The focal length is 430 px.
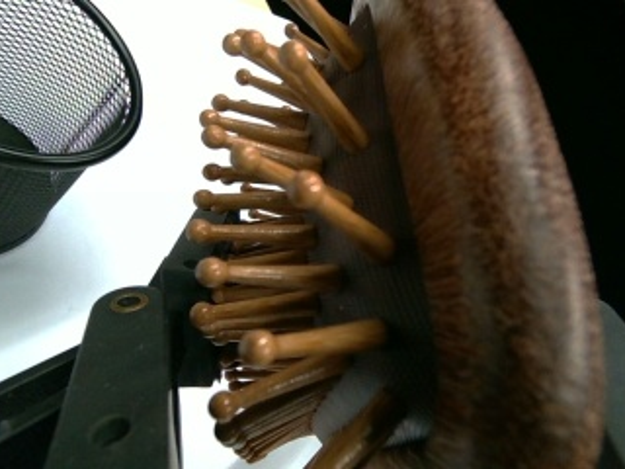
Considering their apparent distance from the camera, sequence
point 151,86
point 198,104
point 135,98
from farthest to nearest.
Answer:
point 198,104 → point 151,86 → point 135,98

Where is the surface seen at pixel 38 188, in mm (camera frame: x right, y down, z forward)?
(-103, -17, 155)

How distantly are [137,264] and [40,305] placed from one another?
5.8 cm

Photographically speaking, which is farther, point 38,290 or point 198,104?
point 198,104

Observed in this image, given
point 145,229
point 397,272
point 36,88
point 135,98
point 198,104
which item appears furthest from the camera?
point 198,104

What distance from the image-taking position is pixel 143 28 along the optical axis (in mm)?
325

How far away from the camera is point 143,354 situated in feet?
0.214

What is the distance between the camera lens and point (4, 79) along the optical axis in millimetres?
193

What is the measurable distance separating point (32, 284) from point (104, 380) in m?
0.178

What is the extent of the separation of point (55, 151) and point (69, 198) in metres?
0.030

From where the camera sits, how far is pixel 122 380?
0.196 feet

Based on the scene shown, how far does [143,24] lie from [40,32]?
0.176 meters

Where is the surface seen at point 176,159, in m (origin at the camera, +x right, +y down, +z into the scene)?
(-0.098, -0.054, 0.302)

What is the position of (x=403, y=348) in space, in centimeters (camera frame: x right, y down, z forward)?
(1.3, 1.7, 6.4)

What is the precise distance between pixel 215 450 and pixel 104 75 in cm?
20.5

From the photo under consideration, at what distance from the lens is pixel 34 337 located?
19.4 cm

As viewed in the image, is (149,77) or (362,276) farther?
(149,77)

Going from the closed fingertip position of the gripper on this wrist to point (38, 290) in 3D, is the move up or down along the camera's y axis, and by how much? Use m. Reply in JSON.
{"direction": "down", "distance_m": 0.025}

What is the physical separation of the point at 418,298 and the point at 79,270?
212 mm

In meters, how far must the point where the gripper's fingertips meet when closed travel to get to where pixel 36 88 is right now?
0.175

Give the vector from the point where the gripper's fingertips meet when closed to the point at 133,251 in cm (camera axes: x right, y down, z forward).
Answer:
(-11.3, 0.8, 13.8)

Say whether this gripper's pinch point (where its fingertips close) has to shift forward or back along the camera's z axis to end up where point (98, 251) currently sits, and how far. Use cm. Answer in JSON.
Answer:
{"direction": "forward", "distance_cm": 12.1}

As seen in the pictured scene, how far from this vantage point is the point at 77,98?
0.618 ft

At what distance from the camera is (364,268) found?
0.239 ft

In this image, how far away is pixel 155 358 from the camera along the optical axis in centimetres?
6.5

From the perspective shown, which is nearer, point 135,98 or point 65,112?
point 135,98

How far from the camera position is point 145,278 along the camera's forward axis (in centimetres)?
24.8
